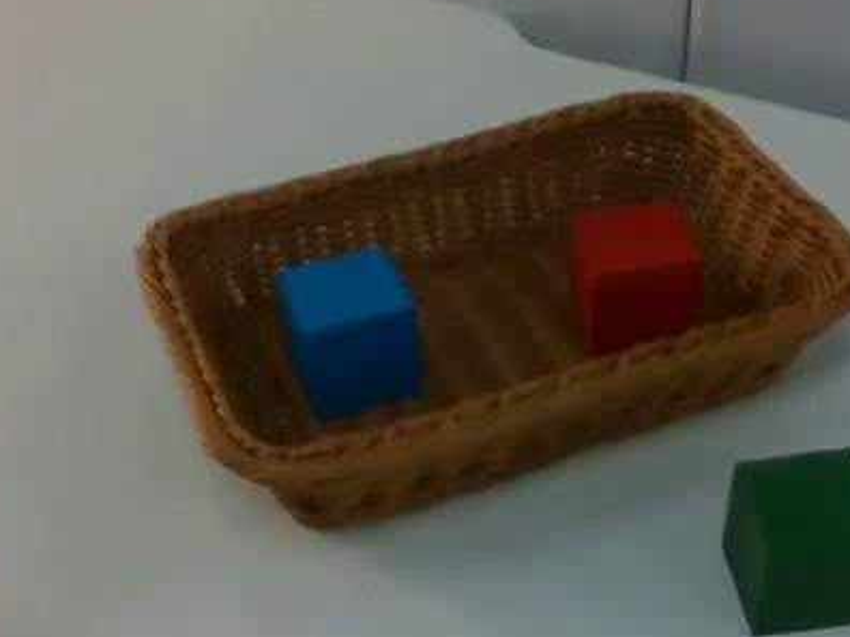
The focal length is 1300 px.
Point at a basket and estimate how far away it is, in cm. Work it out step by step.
Location: (453, 460)
Edge pixels: (185, 393), (822, 206)
Apparent size = √((822 - 185)² + (393 - 206)²) = 664 px
Real size ≈ 29.0 cm
Depth = focal length × real size / apparent size = 1300 × 29.0 / 664 = 56.8 cm
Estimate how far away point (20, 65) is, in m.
0.835
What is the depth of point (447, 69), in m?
0.814
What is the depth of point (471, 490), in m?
0.556
